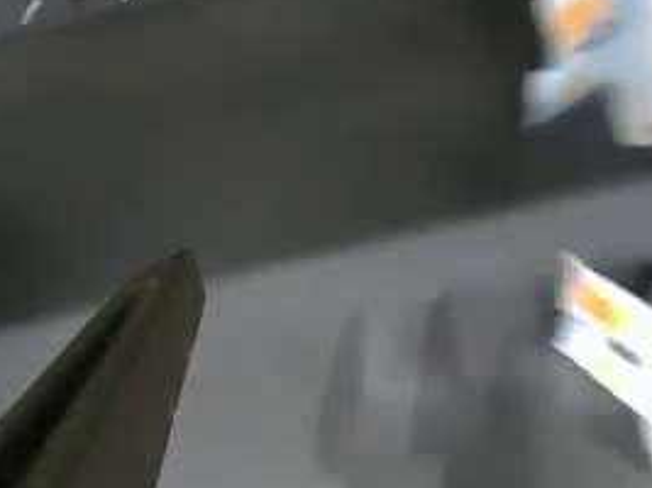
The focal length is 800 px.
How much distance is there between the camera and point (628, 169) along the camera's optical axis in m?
0.33

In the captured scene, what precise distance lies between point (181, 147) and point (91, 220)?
0.05 m

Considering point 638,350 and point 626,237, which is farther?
point 626,237

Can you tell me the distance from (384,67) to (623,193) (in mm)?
127

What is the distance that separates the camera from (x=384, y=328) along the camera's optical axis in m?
0.33

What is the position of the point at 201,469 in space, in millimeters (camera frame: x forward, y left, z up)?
(317, 48, -88)

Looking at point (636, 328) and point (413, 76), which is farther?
point (413, 76)

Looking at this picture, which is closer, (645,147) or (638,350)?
(638,350)

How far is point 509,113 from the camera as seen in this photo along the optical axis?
0.36 m

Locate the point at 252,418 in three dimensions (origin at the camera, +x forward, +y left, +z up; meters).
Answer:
(0.322, 0.029, -0.070)

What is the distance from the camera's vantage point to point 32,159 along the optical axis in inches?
16.06

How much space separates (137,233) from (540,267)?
0.18 metres

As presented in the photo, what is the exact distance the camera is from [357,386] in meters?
0.32

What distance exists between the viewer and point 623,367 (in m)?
0.26

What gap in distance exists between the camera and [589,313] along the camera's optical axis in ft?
0.78

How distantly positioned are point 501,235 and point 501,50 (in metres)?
0.10

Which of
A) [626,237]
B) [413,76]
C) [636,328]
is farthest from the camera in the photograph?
[413,76]

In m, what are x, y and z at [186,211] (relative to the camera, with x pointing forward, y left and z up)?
(0.375, 0.060, 0.014)

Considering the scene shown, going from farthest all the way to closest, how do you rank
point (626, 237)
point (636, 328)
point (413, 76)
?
point (413, 76)
point (626, 237)
point (636, 328)

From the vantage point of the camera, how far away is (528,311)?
315 mm

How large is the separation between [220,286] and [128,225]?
0.06 metres

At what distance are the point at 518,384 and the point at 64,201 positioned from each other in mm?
225

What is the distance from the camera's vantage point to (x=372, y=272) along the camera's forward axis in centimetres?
33.9
